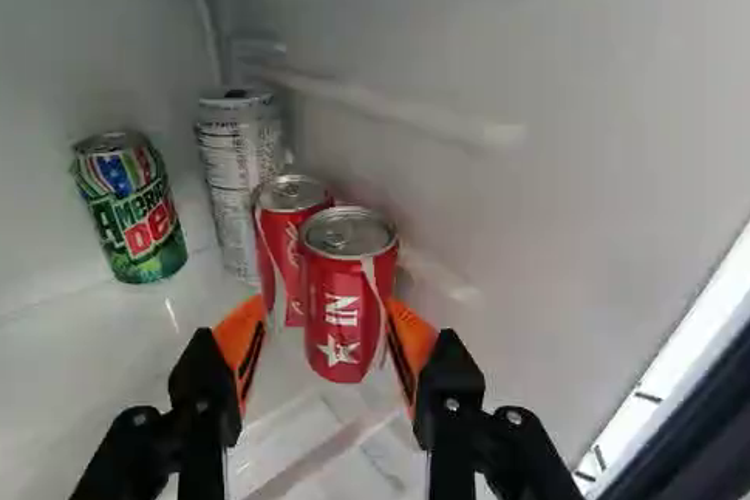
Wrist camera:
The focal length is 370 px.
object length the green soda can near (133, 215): 12.7 centimeters.
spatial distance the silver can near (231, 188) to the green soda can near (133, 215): 8.5 centimeters.
